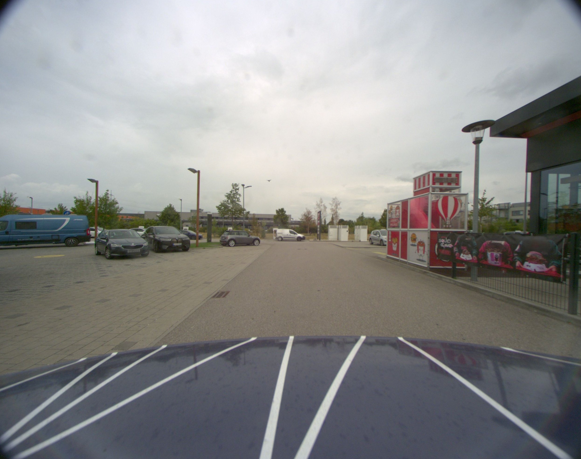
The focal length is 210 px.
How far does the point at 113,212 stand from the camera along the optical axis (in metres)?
21.6

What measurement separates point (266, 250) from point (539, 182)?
1532 cm

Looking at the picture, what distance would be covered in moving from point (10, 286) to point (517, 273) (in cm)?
1253

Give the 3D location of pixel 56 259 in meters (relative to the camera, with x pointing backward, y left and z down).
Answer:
(-11.04, 12.08, 1.54)

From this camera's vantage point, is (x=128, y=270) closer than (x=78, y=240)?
Yes

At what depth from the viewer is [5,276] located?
738 cm

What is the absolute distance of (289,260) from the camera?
11.2 meters

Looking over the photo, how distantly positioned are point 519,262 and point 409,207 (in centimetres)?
412

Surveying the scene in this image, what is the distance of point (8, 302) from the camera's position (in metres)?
4.85

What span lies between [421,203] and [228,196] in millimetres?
17103

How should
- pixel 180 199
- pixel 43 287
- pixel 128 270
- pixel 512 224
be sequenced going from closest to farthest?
pixel 43 287, pixel 128 270, pixel 180 199, pixel 512 224

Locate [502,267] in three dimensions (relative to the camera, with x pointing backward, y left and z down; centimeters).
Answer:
(-436, -439, 80)

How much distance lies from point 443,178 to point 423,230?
2.62 m

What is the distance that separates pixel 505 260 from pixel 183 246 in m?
14.5

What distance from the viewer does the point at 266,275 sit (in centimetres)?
766

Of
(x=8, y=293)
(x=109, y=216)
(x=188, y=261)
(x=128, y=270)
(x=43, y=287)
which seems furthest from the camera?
(x=109, y=216)

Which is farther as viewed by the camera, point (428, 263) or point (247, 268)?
point (247, 268)

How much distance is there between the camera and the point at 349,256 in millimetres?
12642

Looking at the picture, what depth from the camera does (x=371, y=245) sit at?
2106 cm

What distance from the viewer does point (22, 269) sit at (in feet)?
27.5

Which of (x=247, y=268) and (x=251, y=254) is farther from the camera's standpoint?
(x=251, y=254)

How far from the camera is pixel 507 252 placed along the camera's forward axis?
4.22m

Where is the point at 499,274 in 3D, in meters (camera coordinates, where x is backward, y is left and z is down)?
(-4.36, -4.35, 0.94)
